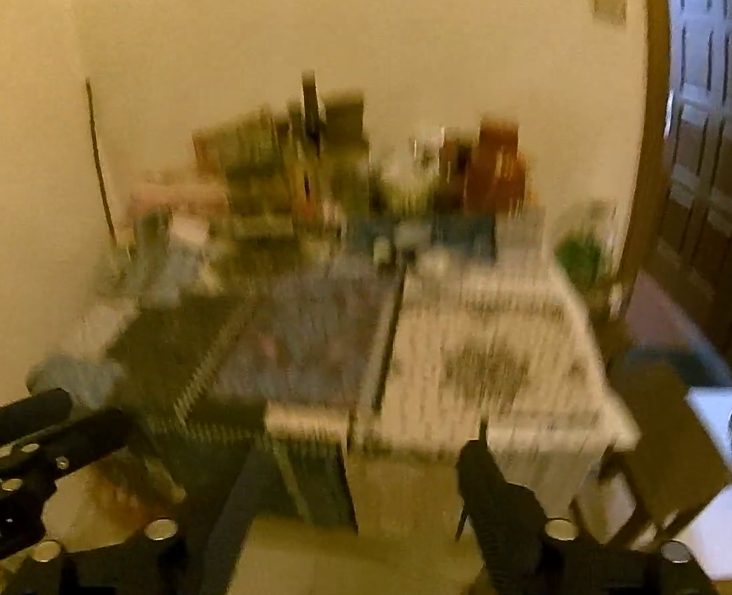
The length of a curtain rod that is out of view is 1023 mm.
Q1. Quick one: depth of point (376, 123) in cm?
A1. 90.6 cm

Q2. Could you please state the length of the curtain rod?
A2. 1023 mm.

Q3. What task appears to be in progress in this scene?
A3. The specific task is unclear, although a gripper is positioned in front of a cluttered surface covered with cloths.

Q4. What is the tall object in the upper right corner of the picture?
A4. It is a dark, paneled door.

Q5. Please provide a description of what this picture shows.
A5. The picture is a blurry indoor view of a cloth-covered table with assorted items piled at the back against a pale wall, with dark gripper parts in the foreground.

